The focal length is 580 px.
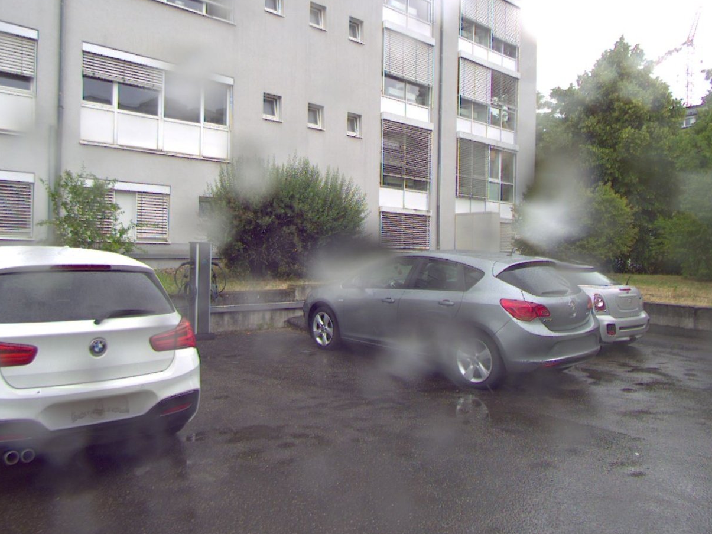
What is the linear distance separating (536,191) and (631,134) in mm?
13236

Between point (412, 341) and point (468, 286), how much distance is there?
106 centimetres

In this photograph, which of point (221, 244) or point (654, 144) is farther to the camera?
point (654, 144)

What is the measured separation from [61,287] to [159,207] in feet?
37.6

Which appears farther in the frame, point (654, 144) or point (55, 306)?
point (654, 144)

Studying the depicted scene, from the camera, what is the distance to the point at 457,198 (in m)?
23.7

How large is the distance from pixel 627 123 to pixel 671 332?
23.9 meters

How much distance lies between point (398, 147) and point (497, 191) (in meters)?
8.93

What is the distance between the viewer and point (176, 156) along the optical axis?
14812 mm

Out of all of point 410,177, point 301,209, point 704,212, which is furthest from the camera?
point 410,177

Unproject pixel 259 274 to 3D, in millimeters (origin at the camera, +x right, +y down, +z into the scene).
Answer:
(-2022, 163, 12000)

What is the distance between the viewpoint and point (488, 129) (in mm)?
25132

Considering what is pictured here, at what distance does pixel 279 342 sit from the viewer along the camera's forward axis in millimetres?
10488

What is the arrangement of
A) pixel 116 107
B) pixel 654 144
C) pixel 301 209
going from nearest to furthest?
pixel 301 209 < pixel 116 107 < pixel 654 144

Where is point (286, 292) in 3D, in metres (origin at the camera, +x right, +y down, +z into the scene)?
(-1.29, 0.45, 10.73)

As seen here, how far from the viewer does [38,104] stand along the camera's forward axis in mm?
12367

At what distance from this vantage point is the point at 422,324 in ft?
23.2

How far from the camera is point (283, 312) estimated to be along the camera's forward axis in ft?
34.8

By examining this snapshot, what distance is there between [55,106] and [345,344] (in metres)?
8.95

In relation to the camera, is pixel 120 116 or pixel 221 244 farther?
pixel 120 116

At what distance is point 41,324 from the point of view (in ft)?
10.8

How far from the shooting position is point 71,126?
509 inches

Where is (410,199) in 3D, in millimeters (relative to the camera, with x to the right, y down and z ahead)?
(1987, -2403, 21629)
